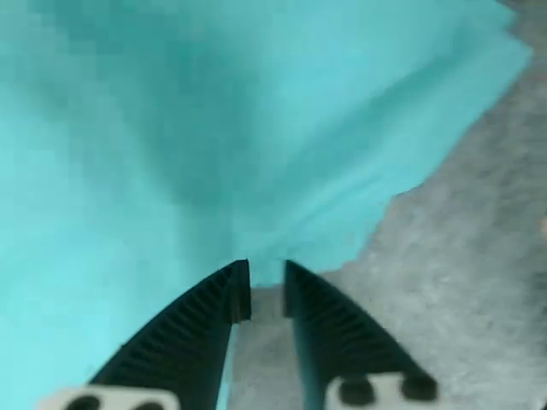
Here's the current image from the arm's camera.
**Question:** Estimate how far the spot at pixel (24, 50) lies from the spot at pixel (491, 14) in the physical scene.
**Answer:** 0.177 m

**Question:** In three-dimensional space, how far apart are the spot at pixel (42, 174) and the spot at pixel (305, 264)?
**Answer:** 0.122 m

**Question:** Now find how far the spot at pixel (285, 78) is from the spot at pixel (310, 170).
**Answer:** 0.039 m

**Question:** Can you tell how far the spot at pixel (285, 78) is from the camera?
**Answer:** 0.151 m

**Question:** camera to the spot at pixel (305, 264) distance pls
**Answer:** 0.179 m

